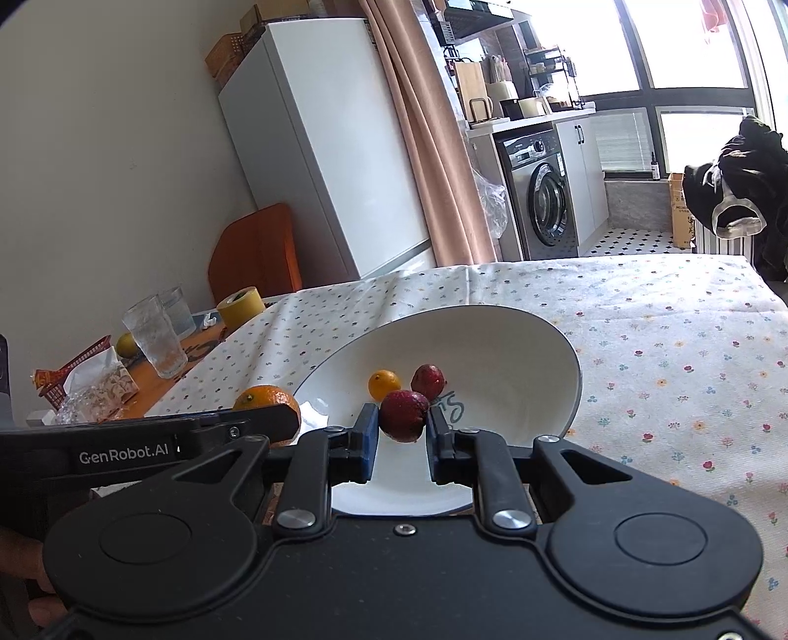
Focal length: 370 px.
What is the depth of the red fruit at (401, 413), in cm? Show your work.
True size ≈ 1.9 cm
Opposite edges: (396, 440), (407, 390)
Size in pixels = sqrt((407 - 396)^2 + (440 - 390)^2) = 51 px
Distance = focal length * true size / size in pixels = 370 * 1.9 / 51 = 13.8 cm
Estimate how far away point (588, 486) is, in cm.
6.2
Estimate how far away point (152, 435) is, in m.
0.10
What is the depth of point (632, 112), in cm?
189.1
